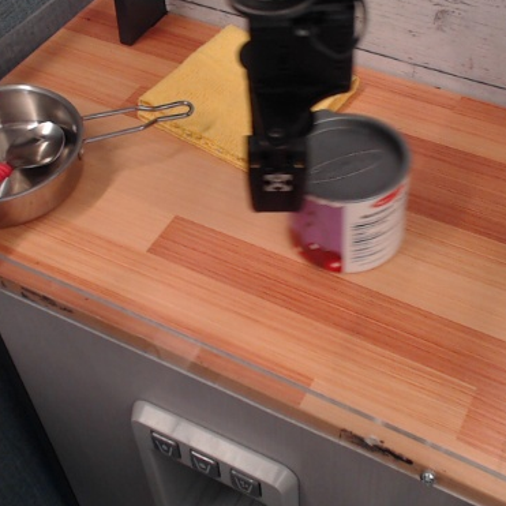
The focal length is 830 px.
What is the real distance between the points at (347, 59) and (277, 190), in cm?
7.3
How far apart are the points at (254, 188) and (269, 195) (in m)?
0.02
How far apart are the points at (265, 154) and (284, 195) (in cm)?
3.9
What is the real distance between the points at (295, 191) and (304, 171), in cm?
2.5
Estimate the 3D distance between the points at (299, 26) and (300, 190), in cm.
7.8
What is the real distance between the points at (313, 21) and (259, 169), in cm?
7.1
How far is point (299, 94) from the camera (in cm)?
37.0
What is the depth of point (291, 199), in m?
0.40
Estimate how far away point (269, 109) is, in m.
0.36
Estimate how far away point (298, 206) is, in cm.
40.0
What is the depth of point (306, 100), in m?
0.37
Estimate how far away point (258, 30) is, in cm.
35.2
